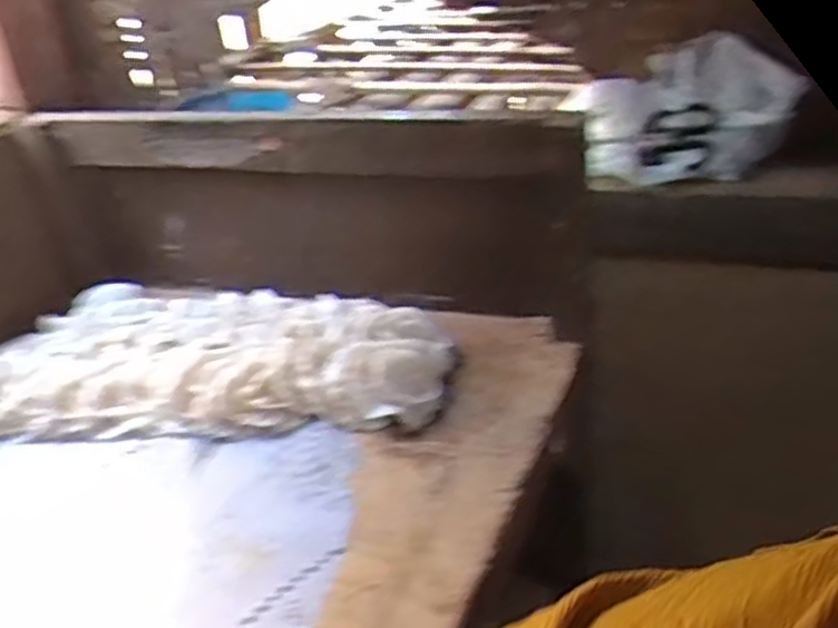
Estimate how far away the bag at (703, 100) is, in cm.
74.0
